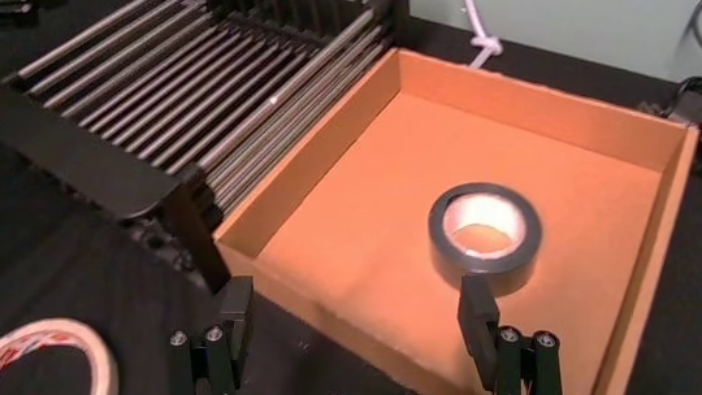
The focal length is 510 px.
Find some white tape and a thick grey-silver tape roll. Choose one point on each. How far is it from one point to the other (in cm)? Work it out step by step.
White tape: at (43, 333), depth ≈ 28.3 cm
Thick grey-silver tape roll: at (494, 205), depth ≈ 29.2 cm
Difference in the image plane ≈ 26.3 cm
Depth difference = 29.2 - 28.3 = 0.9 cm
Straight-line distance = sqrt(difference in the image plane^2 + depth difference^2) = sqrt(26.3^2 + 0.9^2) = 26.3 cm
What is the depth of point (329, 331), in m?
0.26
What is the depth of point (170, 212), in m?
0.24
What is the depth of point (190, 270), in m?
0.30
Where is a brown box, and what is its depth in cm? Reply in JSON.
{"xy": [329, 234], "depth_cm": 31.5}
